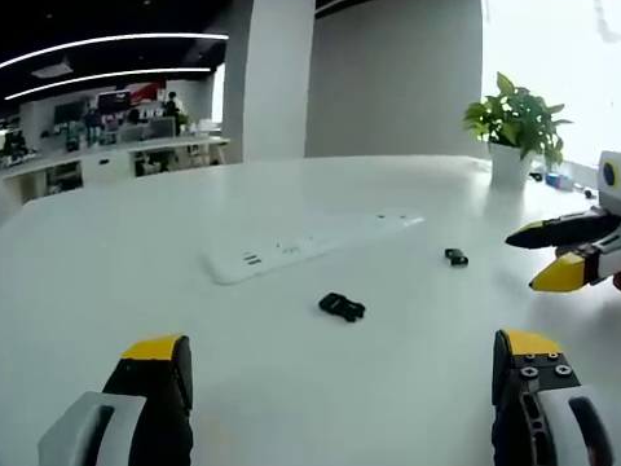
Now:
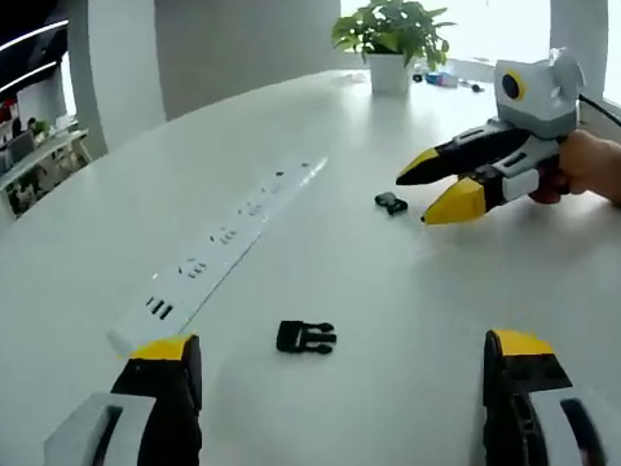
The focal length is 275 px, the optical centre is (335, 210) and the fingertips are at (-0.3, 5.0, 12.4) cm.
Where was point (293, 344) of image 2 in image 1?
[329, 306]
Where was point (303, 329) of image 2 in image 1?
[342, 301]
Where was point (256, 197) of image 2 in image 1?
[355, 225]
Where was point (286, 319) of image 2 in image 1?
[335, 292]
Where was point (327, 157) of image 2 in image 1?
[425, 216]
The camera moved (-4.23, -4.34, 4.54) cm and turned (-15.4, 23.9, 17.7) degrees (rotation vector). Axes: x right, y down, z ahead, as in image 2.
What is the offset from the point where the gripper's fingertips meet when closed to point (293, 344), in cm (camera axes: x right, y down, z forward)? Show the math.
Same point in image 1: (329, 306)
Lens distortion: too large to triangulate
Depth ≈ 13.1 cm
Right of the camera ≈ -2.3 cm
Down from the camera ≈ 7.1 cm
From the fingertips = (right, down, depth) - fingertips = (-2.3, 7.1, 13.1) - (-0.3, 5.0, 12.4) = (-2.0, 2.1, 0.7) cm
Between the fingers? no
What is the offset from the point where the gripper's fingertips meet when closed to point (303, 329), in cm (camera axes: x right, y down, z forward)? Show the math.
Same point in image 1: (342, 301)
Lens distortion: small
Corrected for the turn = (342, 301) rotated by (15.4, -23.9, -17.7) degrees = (243, 239)
Shift in y = 239 - 329 = -90 px
Pixels from centre = 239 - 210 = 29 px
Depth = (focal length * move down - pixels from centre * move ahead) / shift = (275 * (-4.34) - 29 * 4.54) / (-90) = (-1193.5 - 131.66) / (-90) = -1325.16 / (-90) = 14.7 cm
Right of the camera ≈ -1.9 cm
Down from the camera ≈ 6.9 cm
From the fingertips = (right, down, depth) - fingertips = (-1.9, 6.9, 14.7) - (-0.3, 5.0, 12.4) = (-1.6, 1.9, 2.3) cm
Between the fingers? no
